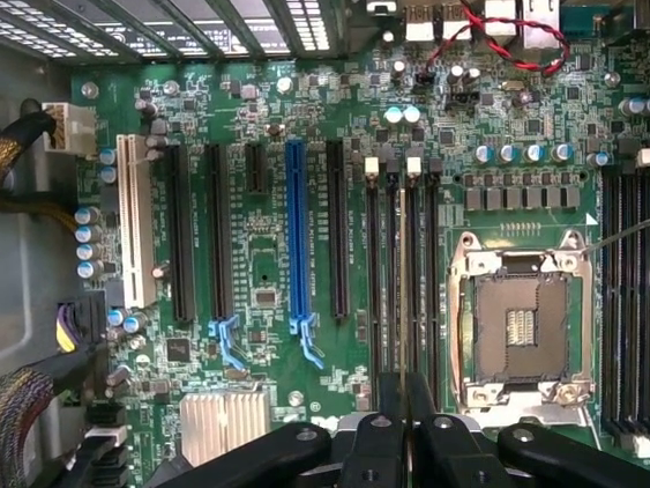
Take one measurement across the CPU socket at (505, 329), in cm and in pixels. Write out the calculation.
Physical size ≈ 7.7 cm
Endpoints: (449, 330), (591, 328)
Size in the image = √((591 - 449)² + (330 - 328)²) = 142 px
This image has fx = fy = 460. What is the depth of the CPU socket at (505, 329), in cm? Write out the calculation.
Depth = focal length · physical size / size in the image = 460 · 7.7 / 142 = 24.9 cm
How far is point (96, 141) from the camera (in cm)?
23.3
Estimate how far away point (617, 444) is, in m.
0.234
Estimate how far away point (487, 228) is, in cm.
24.0
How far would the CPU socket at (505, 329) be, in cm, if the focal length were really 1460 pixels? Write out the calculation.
Depth = focal length · physical size / size in the image = 1460 · 7.7 / 142 = 79.2 cm
